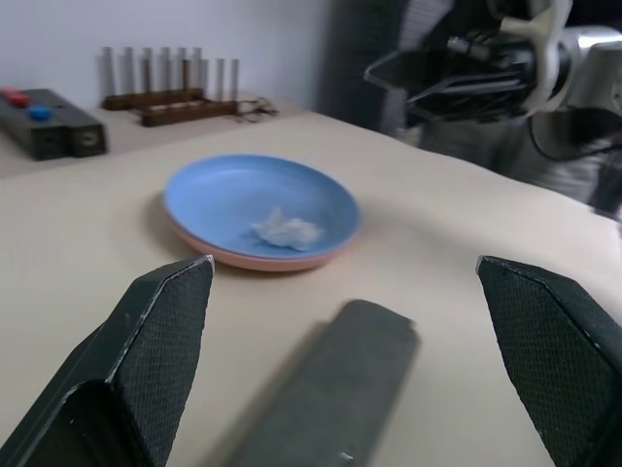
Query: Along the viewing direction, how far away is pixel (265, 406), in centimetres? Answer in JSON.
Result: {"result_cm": 22.6}
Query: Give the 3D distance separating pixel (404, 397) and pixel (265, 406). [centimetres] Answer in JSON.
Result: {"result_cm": 8.9}
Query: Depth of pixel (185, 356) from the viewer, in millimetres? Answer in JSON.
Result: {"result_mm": 81}
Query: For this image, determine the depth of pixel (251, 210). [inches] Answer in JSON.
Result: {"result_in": 15.9}
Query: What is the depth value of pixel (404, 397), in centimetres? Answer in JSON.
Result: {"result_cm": 24.6}
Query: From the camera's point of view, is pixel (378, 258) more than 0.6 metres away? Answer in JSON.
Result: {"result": false}
